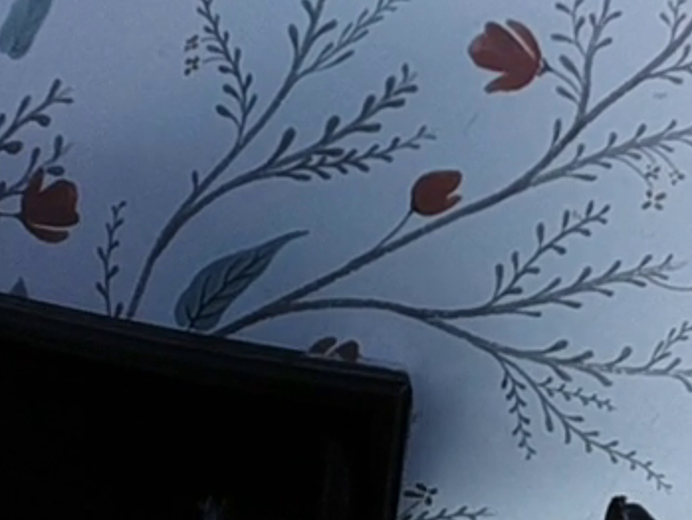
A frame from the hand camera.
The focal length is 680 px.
From where the picture was taken, the spot at pixel (570, 181) is about 13.0 cm away.
In this image, the depth of the spot at pixel (18, 56) is roughly 14.8 cm.
The distance from the camera to the spot at pixel (564, 328) is 12.9 cm.
In this image, the depth of the spot at pixel (8, 40) is roughly 14.9 cm.
Seen from the camera, the spot at pixel (480, 245) lies at a depth of 13.2 cm.
